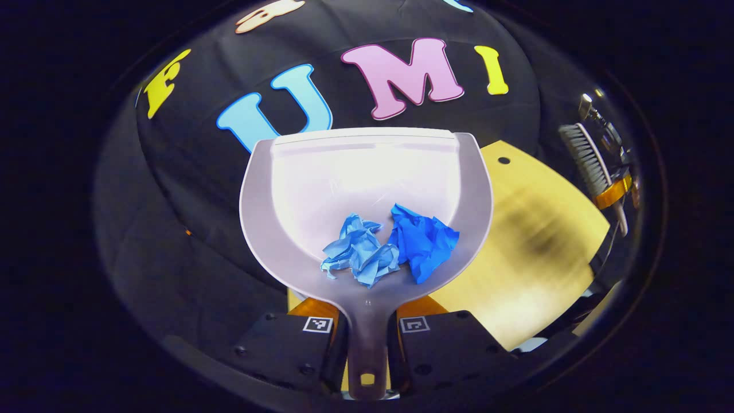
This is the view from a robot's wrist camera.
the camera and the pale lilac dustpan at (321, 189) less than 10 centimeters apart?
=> No
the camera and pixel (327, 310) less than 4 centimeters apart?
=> No
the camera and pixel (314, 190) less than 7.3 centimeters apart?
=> No
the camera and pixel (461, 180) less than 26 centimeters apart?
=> Yes
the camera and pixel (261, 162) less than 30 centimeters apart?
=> Yes
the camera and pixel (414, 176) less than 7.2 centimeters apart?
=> No
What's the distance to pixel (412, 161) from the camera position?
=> Around 15.2 centimeters
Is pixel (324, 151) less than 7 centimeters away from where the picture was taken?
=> No
